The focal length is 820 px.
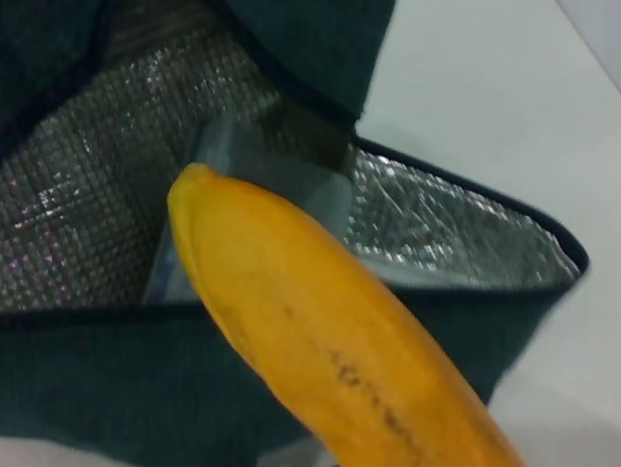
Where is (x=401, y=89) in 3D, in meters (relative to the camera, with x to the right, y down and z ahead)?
(0.055, -0.087, 0.499)

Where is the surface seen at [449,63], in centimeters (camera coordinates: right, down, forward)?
(8.6, -10.5, 51.0)

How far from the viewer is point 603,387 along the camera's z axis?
425mm

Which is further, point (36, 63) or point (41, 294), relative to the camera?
point (41, 294)

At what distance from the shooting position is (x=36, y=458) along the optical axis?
38.5 centimetres

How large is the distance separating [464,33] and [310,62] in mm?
297

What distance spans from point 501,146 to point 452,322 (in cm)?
20.1

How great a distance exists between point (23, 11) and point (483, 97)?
335 mm

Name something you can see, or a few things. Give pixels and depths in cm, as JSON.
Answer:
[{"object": "lunch box", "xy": [265, 164], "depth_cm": 32.0}]

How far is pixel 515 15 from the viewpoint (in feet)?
1.733

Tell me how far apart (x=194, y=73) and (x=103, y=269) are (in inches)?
3.74

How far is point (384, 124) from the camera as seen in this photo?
48.7cm

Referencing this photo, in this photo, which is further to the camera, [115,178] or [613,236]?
[613,236]

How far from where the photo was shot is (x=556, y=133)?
494mm

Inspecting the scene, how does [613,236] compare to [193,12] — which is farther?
[613,236]

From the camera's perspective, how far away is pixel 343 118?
268 millimetres

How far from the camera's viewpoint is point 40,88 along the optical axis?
22.3 centimetres

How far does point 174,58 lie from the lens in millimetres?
368
